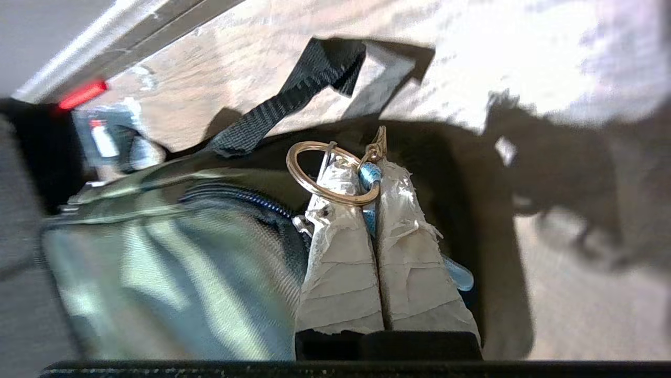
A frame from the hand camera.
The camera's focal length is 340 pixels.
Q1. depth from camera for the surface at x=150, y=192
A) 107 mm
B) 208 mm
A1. B

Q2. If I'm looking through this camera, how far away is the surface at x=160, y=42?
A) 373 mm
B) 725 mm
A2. A

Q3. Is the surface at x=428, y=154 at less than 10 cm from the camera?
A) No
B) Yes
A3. A

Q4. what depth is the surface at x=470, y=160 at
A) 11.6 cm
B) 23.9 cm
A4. B

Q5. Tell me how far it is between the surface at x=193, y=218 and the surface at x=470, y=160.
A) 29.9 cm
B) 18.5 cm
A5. B

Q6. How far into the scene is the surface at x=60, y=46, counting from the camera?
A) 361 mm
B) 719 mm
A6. A

